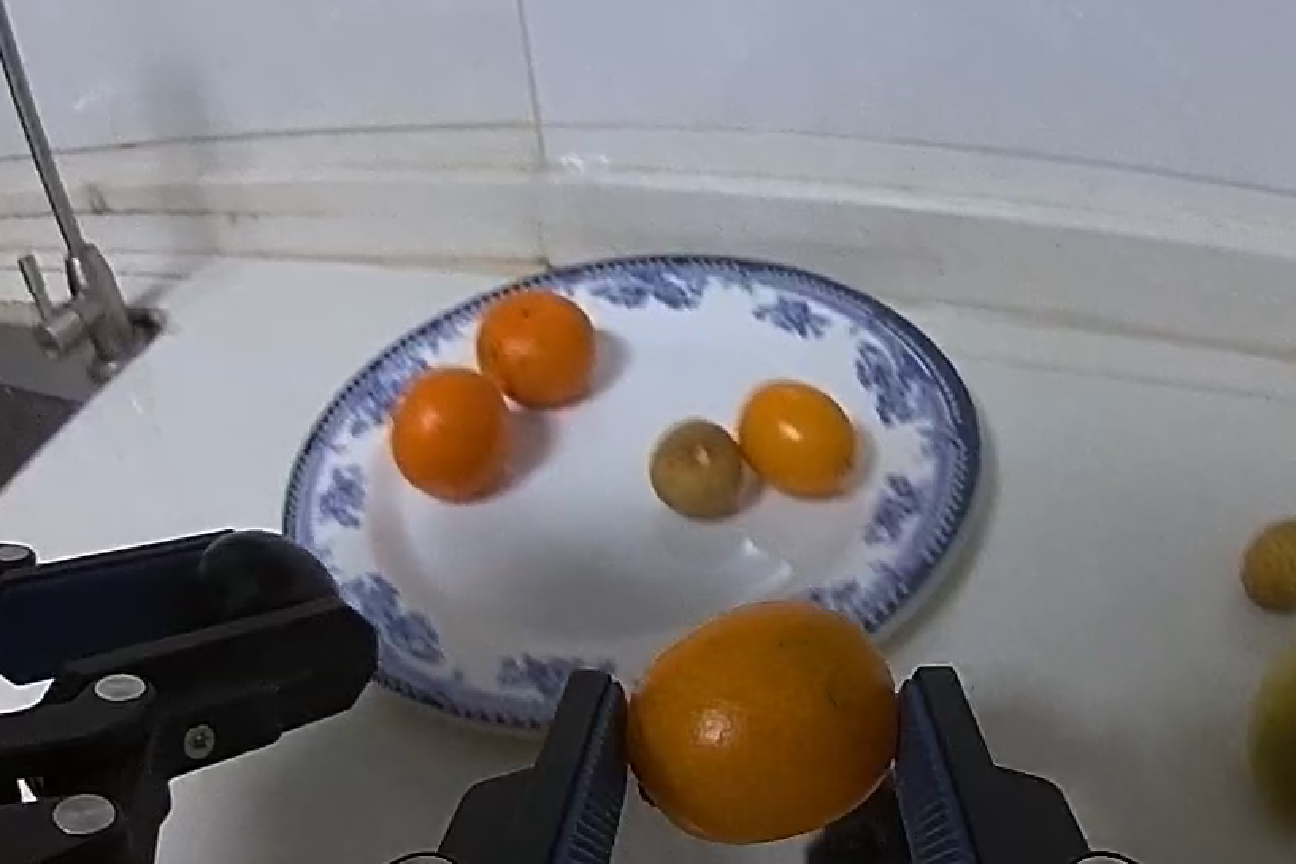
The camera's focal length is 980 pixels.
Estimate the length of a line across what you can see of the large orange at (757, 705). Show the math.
Real size ≈ 2.9 cm
Edges: (735, 610), (789, 838)
Size in the image = √((789 - 735)² + (838 - 610)²) = 234 px
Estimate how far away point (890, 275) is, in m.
0.366
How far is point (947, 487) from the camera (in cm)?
27.3
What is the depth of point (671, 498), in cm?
27.5
